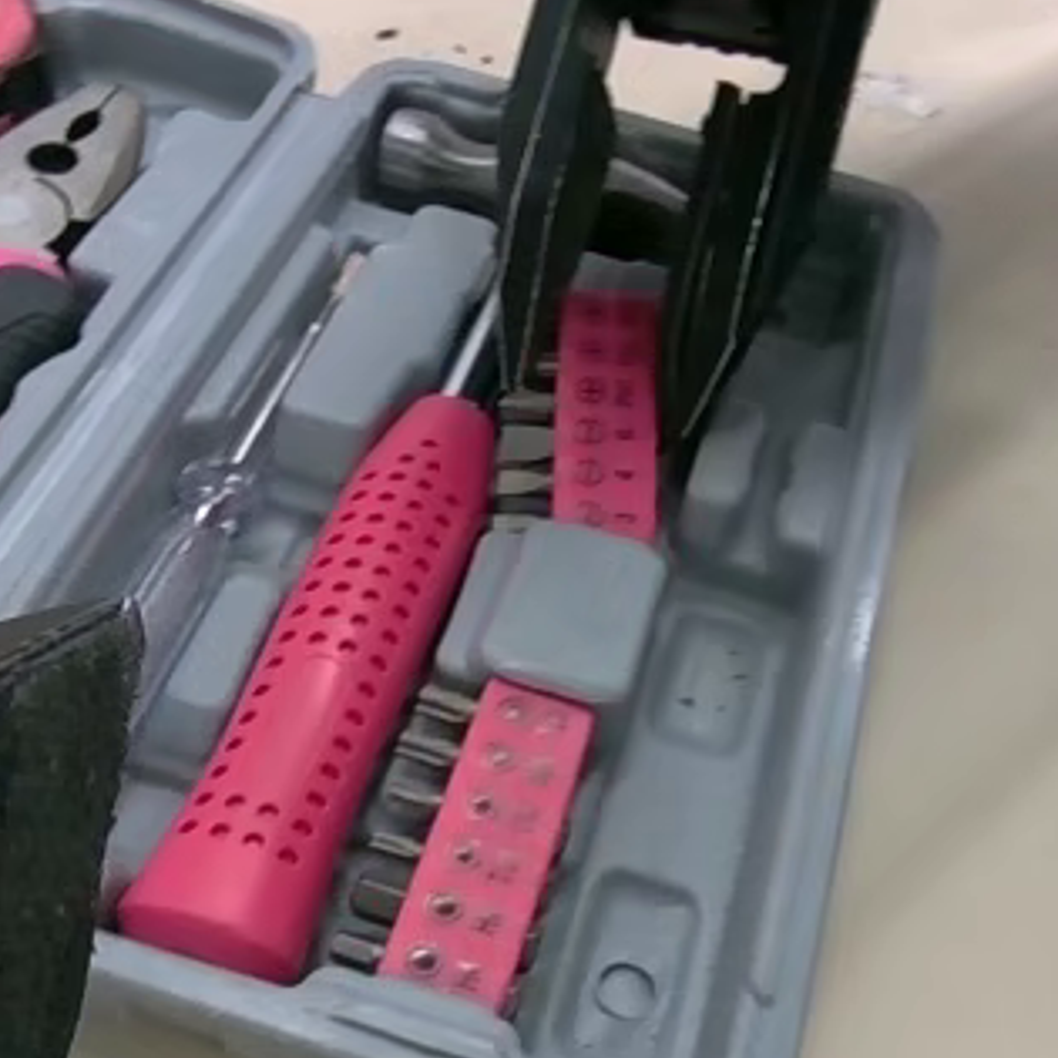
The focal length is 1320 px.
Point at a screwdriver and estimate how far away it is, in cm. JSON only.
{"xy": [230, 891], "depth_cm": 15.7}
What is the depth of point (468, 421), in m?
0.209
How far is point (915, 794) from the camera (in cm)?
21.6
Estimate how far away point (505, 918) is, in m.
0.164
